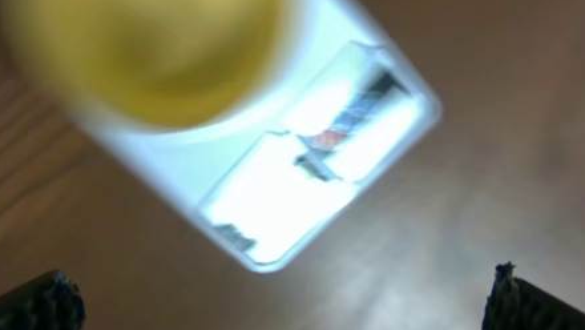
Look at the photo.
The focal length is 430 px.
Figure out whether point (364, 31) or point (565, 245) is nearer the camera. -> Point (364, 31), by the look of it.
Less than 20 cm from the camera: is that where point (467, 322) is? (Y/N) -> N
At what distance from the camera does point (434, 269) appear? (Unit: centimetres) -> It's about 30.0 cm away.
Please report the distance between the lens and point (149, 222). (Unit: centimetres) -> Maybe 27.9 cm.
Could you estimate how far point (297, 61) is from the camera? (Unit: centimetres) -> Point (297, 61) sits about 25.2 cm away.
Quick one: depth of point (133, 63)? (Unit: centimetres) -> About 21.9 cm from the camera.
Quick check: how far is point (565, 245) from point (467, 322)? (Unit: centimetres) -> Roughly 8.8 cm.
